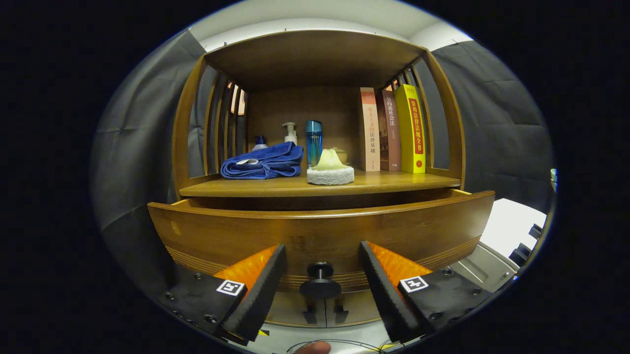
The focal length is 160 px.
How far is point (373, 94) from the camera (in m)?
0.402
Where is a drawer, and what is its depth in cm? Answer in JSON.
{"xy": [320, 236], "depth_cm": 14.9}
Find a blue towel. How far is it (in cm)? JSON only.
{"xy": [263, 162], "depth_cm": 34.2}
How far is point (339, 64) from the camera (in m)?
0.389
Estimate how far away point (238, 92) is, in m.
0.482
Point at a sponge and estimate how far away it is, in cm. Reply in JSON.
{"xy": [330, 174], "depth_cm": 25.6}
